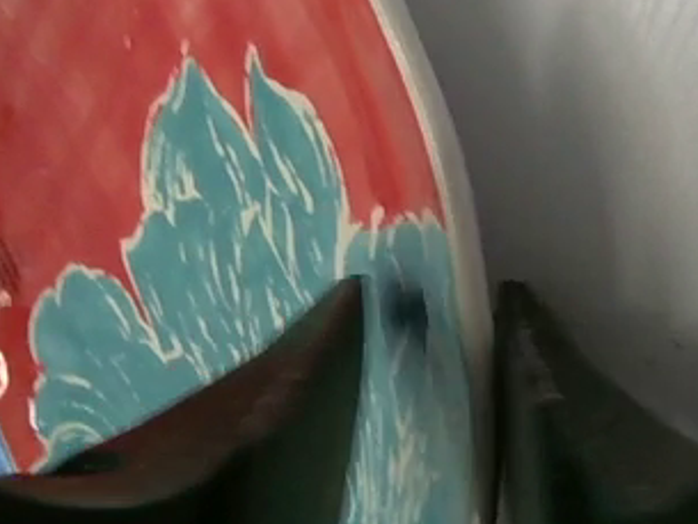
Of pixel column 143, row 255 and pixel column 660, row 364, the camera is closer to pixel column 660, row 364.
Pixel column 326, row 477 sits 11cm from the camera.
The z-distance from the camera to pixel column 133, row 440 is 9cm.
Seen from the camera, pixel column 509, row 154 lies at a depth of 14cm.
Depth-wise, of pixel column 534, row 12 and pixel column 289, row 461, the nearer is pixel column 289, row 461.
